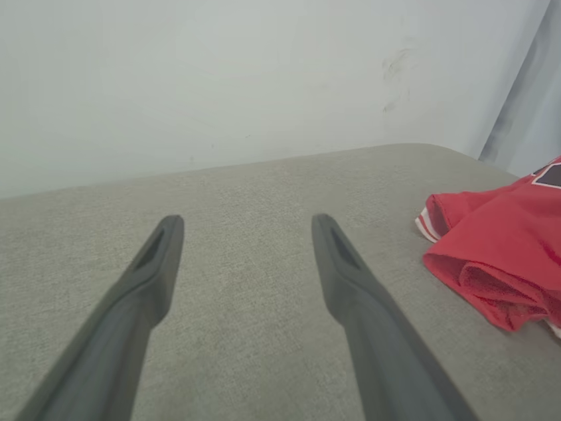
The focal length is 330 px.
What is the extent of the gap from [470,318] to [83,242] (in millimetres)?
306

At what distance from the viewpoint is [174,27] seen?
1.497 ft

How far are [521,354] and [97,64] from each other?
554mm

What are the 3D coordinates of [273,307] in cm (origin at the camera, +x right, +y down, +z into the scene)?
(-0.5, 6.7, 22.7)

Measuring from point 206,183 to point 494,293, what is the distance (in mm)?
293

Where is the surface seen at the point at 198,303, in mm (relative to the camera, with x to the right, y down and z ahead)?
(-56, 63, 221)

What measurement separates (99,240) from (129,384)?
233 mm

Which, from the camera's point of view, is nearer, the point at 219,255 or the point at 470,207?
the point at 219,255

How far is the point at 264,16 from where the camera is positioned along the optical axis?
0.516 meters

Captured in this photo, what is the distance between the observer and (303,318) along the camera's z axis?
223mm

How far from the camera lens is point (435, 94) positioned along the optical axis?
836 mm

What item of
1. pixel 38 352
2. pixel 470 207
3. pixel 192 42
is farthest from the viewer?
pixel 192 42

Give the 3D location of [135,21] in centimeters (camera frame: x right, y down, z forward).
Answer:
(-19.9, -26.2, 42.7)

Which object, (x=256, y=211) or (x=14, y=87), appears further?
(x=14, y=87)

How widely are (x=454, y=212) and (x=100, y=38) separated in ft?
1.568

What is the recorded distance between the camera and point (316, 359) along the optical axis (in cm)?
19.9

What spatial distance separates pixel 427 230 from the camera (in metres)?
0.324

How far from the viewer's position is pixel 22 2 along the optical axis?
35.5 centimetres

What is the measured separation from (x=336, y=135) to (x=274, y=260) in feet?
1.719

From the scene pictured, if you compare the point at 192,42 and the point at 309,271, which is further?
the point at 192,42

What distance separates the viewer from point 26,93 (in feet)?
1.318

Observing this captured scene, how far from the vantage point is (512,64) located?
0.943 metres

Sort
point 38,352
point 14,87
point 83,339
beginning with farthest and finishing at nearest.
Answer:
1. point 14,87
2. point 38,352
3. point 83,339
